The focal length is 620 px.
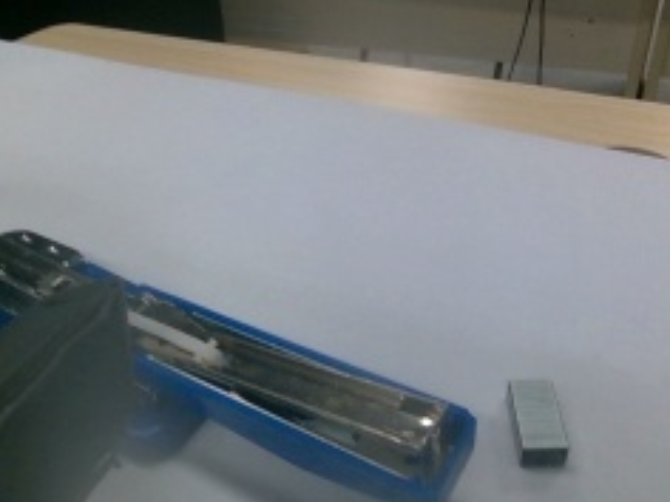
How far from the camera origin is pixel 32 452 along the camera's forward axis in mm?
64

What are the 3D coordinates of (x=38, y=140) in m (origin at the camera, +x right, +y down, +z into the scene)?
(-0.170, -0.063, 0.358)

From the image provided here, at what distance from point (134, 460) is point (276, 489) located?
45 millimetres

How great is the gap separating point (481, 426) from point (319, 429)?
0.193 ft

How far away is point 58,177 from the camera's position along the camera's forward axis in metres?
0.323

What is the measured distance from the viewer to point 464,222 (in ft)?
0.838

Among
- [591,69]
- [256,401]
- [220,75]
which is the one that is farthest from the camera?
[591,69]

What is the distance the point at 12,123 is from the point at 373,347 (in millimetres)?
293

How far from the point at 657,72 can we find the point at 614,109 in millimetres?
1084

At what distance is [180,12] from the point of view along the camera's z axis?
1.190 metres

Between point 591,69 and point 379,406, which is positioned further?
point 591,69

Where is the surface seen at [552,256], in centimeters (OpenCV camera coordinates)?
(8.3, 0.2, 23.2)

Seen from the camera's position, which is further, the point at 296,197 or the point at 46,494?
the point at 296,197

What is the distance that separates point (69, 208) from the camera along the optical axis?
0.978ft

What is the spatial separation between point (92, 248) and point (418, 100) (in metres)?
0.227

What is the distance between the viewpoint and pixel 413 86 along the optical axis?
1.363ft

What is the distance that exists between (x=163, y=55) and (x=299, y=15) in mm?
1101

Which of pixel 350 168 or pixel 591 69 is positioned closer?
pixel 350 168

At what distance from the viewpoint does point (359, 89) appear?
0.422 metres

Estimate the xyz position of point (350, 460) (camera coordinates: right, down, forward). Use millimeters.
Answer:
(4, 48, 138)

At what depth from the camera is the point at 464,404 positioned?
185 millimetres

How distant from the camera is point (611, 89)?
1330 millimetres

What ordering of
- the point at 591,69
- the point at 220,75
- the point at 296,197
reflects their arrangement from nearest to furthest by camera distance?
the point at 296,197 → the point at 220,75 → the point at 591,69
